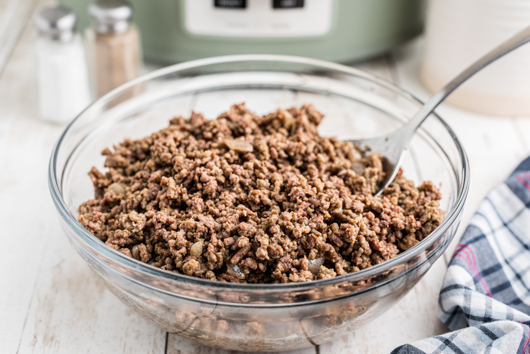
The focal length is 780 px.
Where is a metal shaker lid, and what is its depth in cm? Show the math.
Location: (55, 23)
Endpoints: (32, 19), (74, 26)
Span in the image = √((74 - 32)² + (26 - 19)²) = 43 px
Actual span ≈ 3.2 cm
Depth = focal length · actual span / span in the image = 780 · 3.2 / 43 = 58.0 cm
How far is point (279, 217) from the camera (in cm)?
41.9
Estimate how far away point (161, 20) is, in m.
0.62
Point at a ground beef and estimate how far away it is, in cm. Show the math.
Location: (255, 199)
Endpoints: (96, 191), (440, 210)
Span in the image = √((440 - 96)² + (210 - 191)²) = 345 px
Actual span ≈ 19.3 cm
Depth = focal length · actual span / span in the image = 780 · 19.3 / 345 = 43.6 cm
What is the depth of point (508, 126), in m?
0.62
